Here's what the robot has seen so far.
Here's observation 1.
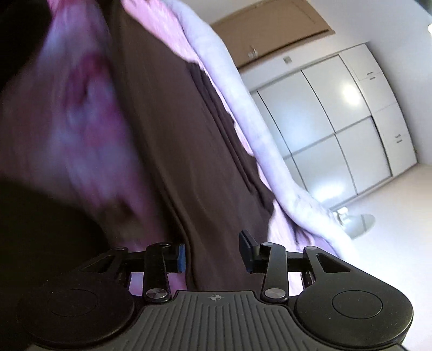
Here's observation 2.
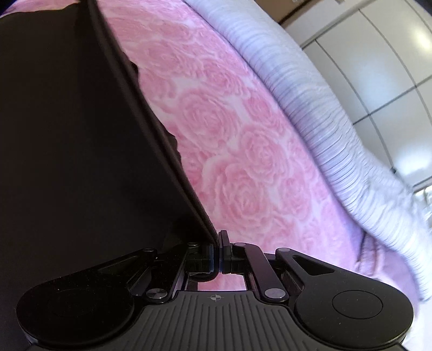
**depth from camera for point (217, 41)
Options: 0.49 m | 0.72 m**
0.49 m

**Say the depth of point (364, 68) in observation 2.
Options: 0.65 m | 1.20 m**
1.20 m

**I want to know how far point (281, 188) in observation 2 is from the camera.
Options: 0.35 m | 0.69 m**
0.35 m

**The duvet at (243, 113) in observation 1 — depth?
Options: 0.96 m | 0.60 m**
0.96 m

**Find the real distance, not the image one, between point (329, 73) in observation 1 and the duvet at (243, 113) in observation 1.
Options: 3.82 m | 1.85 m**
1.85 m

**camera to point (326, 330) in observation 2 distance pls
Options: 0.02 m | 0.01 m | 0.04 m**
0.04 m

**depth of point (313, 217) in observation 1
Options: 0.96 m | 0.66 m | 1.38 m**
0.96 m

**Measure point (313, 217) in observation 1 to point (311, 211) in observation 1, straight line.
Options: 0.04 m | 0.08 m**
0.04 m

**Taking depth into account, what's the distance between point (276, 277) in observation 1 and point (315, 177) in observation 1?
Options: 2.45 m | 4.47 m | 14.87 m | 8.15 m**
2.45 m

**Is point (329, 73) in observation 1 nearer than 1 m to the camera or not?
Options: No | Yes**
No

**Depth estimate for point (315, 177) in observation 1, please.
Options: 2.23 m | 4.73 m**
2.23 m

